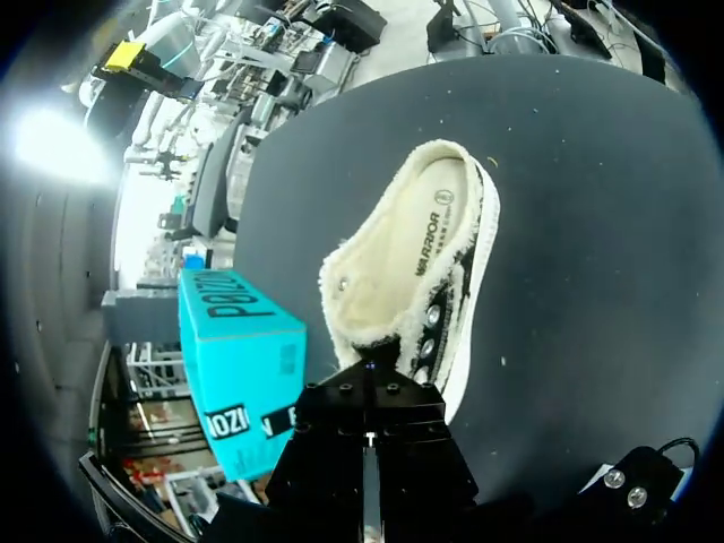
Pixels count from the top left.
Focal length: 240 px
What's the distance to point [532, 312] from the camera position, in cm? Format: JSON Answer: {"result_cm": 14}
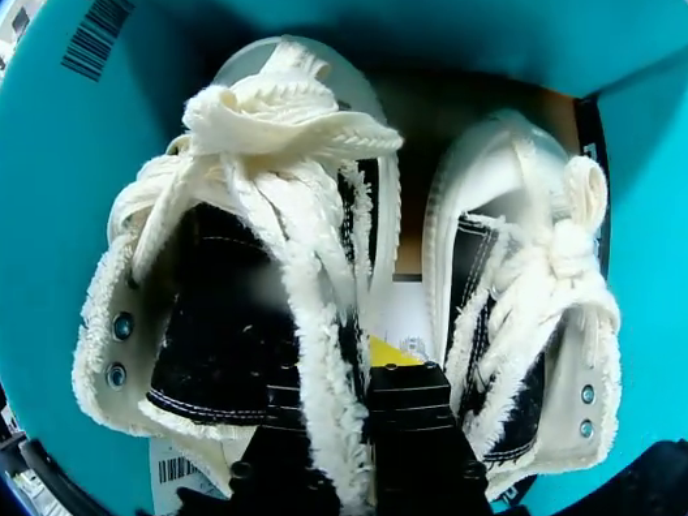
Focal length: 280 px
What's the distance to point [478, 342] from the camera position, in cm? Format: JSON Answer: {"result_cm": 9}
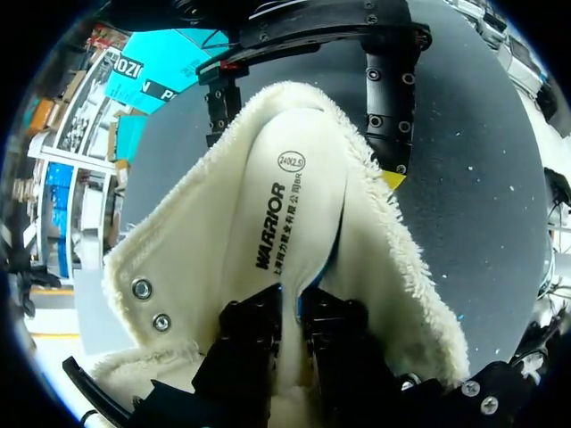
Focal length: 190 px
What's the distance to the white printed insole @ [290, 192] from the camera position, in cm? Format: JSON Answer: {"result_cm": 9}
